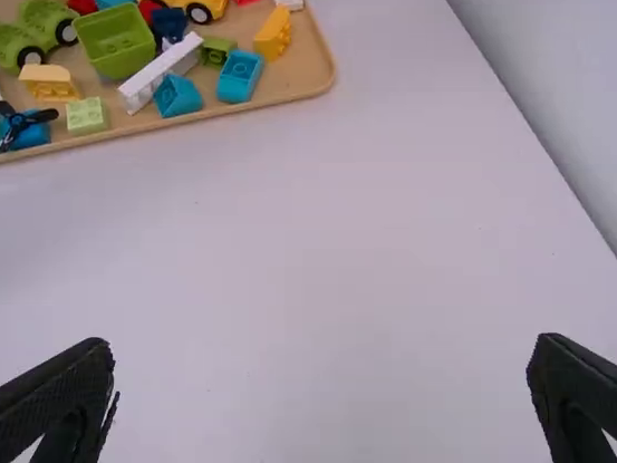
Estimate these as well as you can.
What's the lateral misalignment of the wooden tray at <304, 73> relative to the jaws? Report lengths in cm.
Left 2.2 cm.
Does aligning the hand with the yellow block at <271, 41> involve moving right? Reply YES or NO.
NO.
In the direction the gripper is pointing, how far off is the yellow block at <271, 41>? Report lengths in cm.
41.0 cm.
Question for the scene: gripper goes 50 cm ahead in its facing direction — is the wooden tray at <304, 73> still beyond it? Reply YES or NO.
NO.
